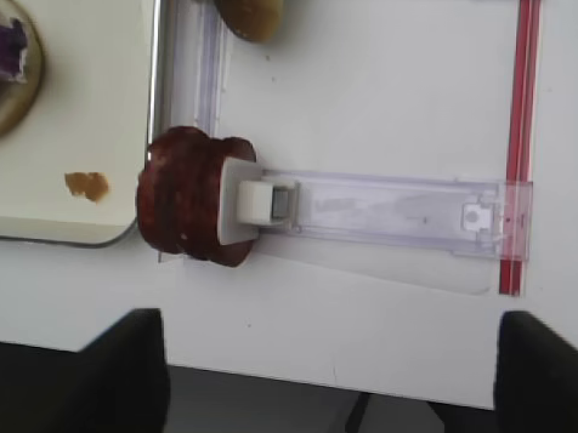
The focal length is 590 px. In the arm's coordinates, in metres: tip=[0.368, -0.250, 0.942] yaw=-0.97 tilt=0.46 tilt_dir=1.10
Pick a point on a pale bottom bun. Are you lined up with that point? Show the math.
Pale bottom bun: at (6, 104)
Going straight down, the gripper lands at: (411, 265)
Error right in the picture ≈ -0.219 m
Error up in the picture ≈ 0.084 m
Picture right, in the arm's axes = (cos(yaw), sin(yaw)) = (cos(-0.97), sin(-0.97)) = (0.565, -0.825)
Picture up, in the arm's axes = (-sin(yaw), cos(yaw)) = (0.825, 0.565)
Move = error right × picture right + error up × picture up = -0.219 × (0.565, -0.825) + 0.084 × (0.825, 0.565) = (-0.054, 0.228) m
New position = tip + move = (0.368, -0.250) + (-0.054, 0.228) = (0.314, -0.022) m
Length of the move = √((-0.054)² + 0.228²) = 0.234 m
Lined up (within 0.02 m)? 0.234 ≥ 0.02, so no
